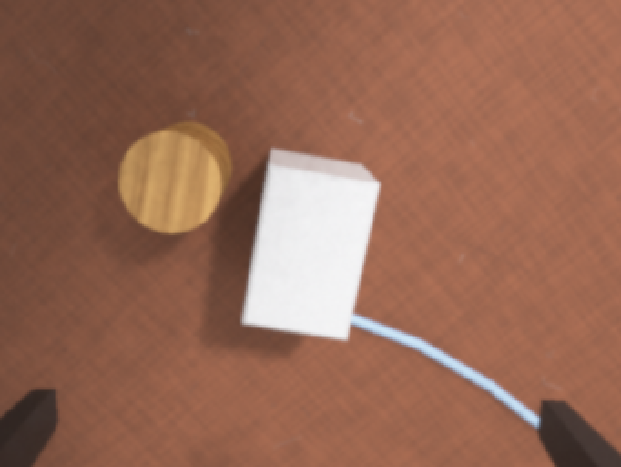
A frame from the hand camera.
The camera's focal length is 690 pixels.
What move do the gripper fingers need, in their own frame, to reach the cylinder, in cm? Digits only. Positive means right and up and forward. (-3.9, 1.8, 11.7)
Is it a move to the right to line the TCP up with the surface at (334, 261)? Yes
Fingertips: closer than 30 cm to the block? Yes
if the hand moves 30 cm straight ahead, does it still fall short of the surface at (334, 261) No
